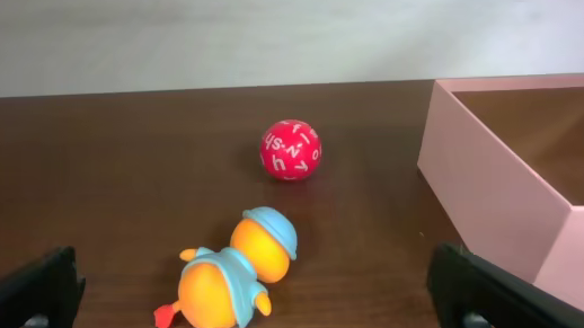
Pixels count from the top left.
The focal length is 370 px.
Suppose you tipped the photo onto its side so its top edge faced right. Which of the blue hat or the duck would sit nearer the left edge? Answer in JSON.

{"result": "the duck"}

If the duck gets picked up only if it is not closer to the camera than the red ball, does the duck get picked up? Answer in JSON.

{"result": "no"}

